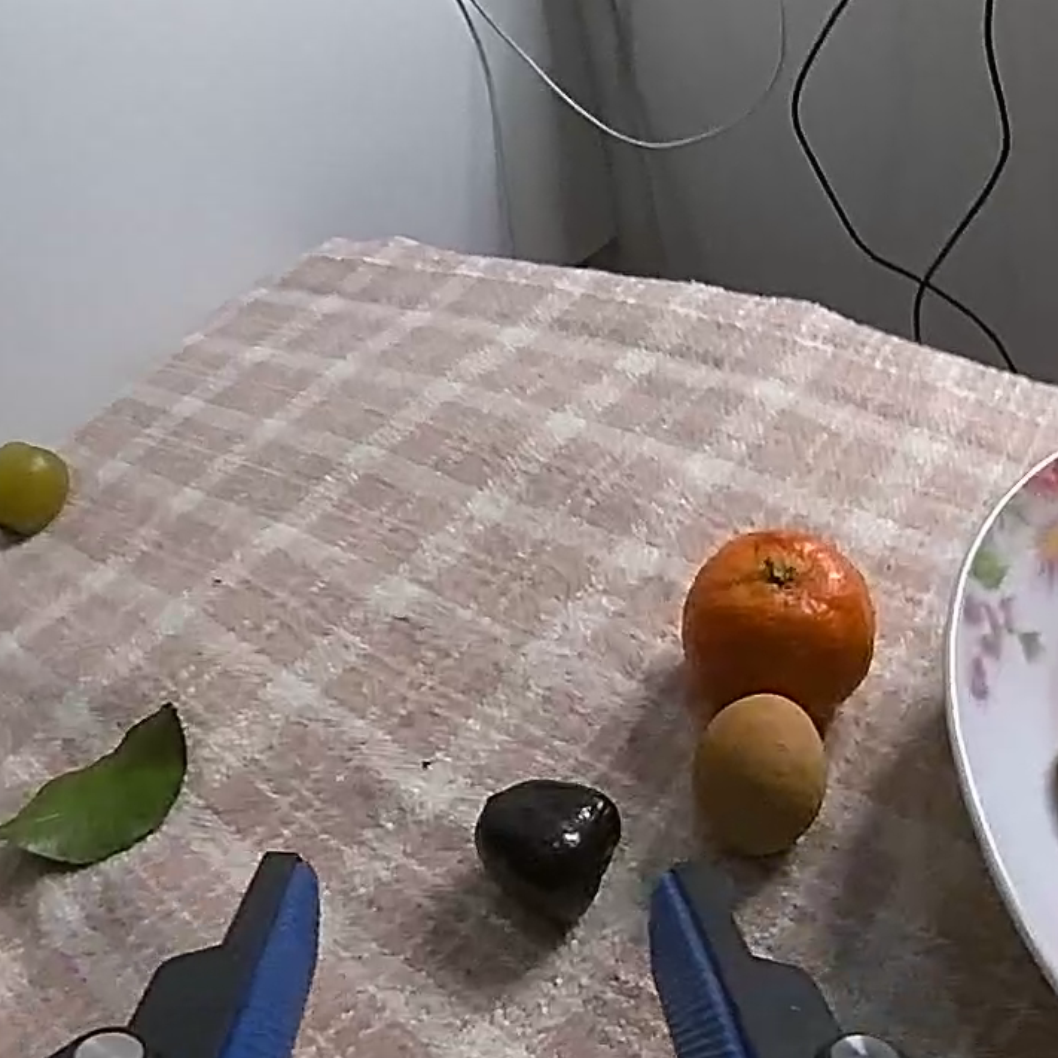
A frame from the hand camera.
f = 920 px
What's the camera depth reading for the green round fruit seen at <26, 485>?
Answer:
29.4 centimeters.
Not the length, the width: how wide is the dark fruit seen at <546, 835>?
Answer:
2.4 centimeters.
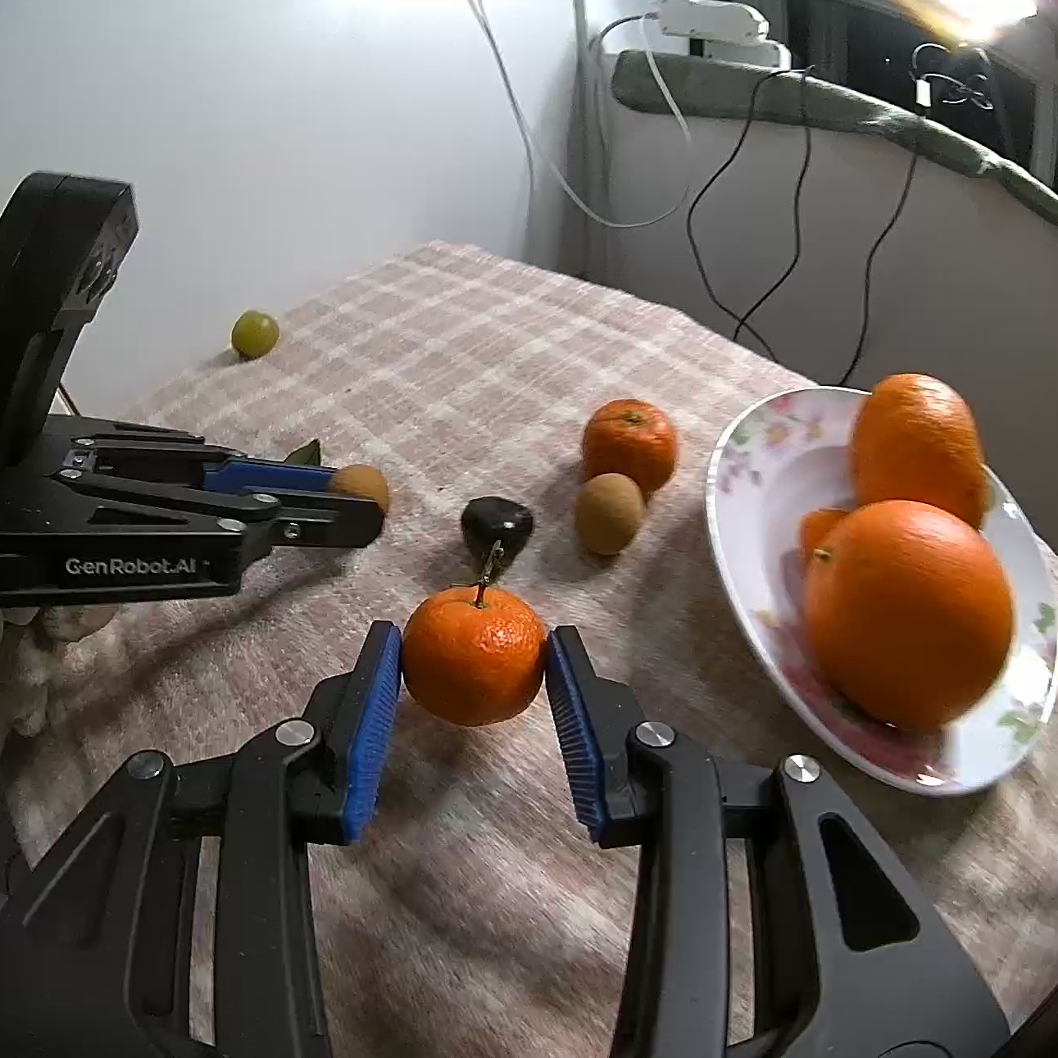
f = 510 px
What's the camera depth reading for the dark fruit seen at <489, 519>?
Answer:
17.4 centimeters.
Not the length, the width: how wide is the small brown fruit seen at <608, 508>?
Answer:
2.5 centimeters.
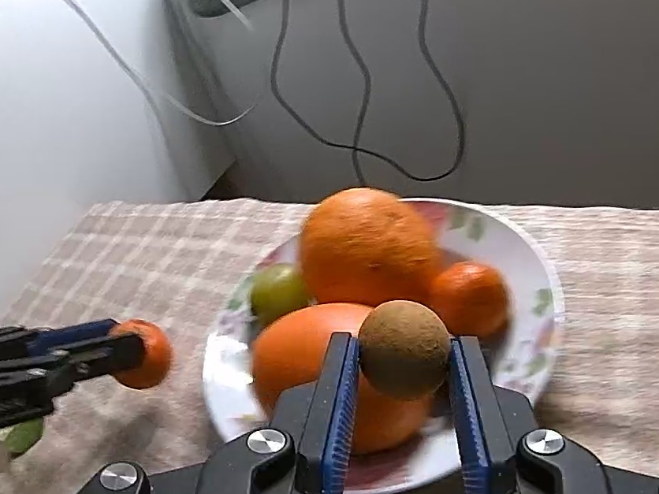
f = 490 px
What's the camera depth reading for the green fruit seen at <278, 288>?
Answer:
24.5 centimeters.
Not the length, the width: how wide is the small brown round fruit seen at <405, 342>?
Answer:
2.2 centimeters.
